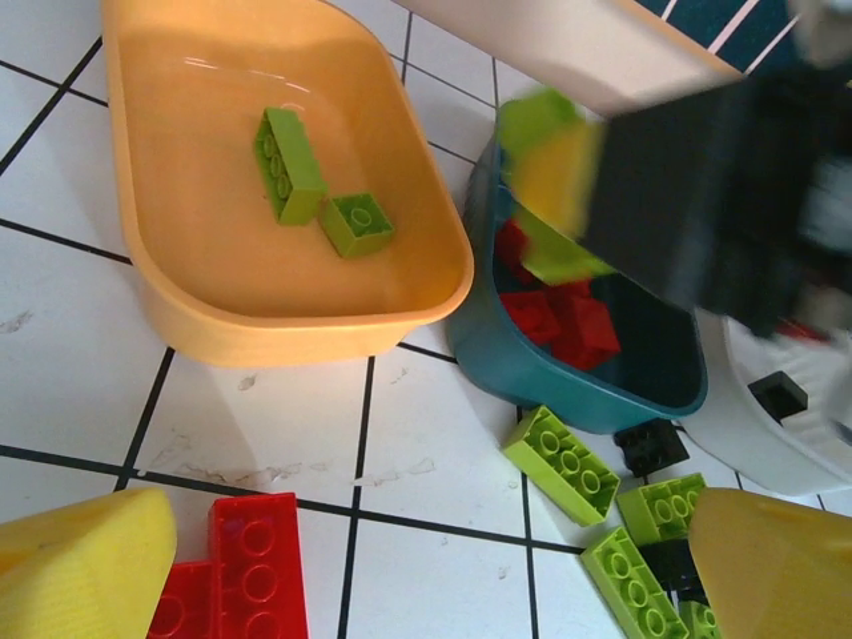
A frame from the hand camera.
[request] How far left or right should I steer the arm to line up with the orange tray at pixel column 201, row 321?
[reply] left: 8.4 centimetres
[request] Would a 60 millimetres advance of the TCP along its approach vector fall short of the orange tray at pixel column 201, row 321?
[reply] yes
